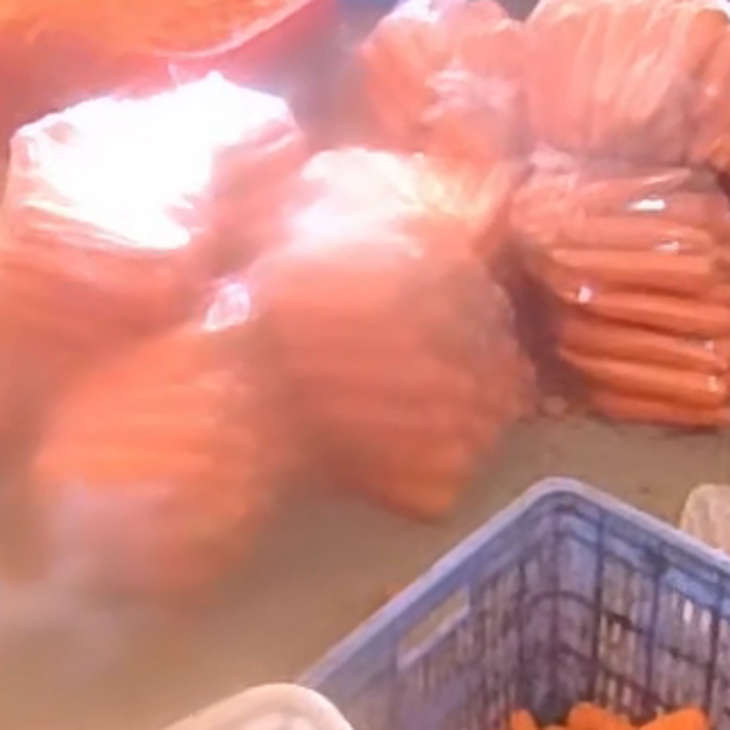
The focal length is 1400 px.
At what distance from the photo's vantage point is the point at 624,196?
5.816 ft

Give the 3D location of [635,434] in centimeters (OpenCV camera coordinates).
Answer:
(34.1, 8.7, 175.5)

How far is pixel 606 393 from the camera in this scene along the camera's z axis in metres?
1.769

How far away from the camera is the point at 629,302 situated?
5.809ft

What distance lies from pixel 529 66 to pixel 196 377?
70.2cm

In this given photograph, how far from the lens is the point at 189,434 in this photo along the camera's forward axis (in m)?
1.633

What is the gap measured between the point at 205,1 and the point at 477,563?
1.393m

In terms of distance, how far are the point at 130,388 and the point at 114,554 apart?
0.627 feet

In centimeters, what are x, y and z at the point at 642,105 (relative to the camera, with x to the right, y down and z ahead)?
(33.7, -31.4, 169.9)

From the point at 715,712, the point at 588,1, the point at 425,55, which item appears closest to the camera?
the point at 715,712

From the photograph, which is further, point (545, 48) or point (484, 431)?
point (545, 48)

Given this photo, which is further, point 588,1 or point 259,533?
point 588,1

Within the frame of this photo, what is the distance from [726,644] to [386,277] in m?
0.623

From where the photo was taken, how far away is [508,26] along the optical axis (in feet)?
6.631

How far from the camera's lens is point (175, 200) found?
172.1 centimetres

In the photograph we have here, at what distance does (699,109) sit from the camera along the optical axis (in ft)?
5.659

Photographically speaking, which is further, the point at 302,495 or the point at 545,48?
the point at 545,48

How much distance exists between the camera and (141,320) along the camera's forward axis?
164.1cm

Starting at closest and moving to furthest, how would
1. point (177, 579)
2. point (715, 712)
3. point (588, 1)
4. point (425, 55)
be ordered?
point (715, 712) → point (177, 579) → point (588, 1) → point (425, 55)

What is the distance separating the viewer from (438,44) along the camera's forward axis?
2106 mm

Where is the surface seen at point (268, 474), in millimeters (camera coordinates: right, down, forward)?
(-113, 129, 1642)

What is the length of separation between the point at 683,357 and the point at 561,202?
0.818 ft

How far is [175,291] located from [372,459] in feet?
0.995
